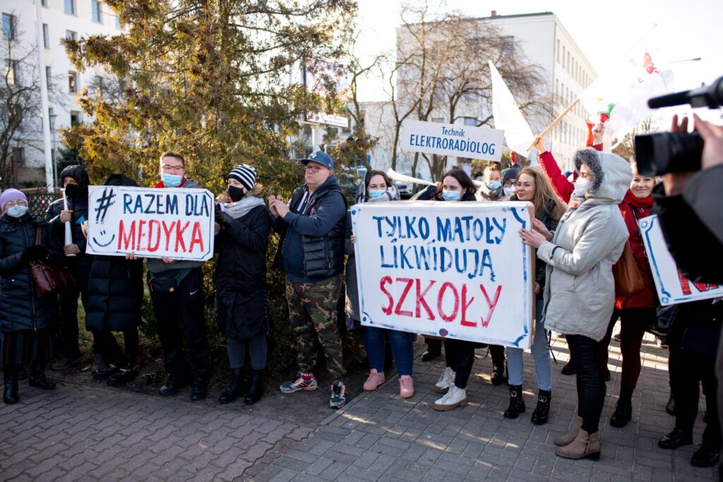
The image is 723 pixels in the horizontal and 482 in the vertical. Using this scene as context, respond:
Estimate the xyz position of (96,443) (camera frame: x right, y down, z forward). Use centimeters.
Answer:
(-205, 157, 453)

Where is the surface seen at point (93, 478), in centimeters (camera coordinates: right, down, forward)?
(-184, 163, 401)

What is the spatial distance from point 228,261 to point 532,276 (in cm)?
257

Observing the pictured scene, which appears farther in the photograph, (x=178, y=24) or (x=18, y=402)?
(x=178, y=24)

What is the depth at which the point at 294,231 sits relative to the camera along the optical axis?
17.0 feet

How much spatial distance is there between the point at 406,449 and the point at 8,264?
3.96m

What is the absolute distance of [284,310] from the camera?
563cm

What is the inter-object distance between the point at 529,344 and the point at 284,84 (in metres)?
4.20

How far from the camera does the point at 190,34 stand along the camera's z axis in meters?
6.38

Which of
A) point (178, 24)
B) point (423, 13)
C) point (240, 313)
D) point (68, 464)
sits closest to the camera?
point (68, 464)

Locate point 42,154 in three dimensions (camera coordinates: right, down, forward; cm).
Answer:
(-2231, -608, 4094)

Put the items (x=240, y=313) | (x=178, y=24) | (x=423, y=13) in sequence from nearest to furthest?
(x=240, y=313), (x=178, y=24), (x=423, y=13)

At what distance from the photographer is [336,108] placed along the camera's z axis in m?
6.97

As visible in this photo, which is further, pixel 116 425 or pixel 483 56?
pixel 483 56

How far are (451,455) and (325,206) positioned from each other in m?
2.24

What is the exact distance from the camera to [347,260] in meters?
5.41

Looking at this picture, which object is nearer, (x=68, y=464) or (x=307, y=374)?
(x=68, y=464)

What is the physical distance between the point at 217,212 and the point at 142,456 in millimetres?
1995

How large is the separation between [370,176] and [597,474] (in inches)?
123

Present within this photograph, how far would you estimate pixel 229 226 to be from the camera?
16.3 ft

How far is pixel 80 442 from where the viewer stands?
4.56 meters

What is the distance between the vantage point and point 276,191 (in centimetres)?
624

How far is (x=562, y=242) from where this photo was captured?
13.4 ft
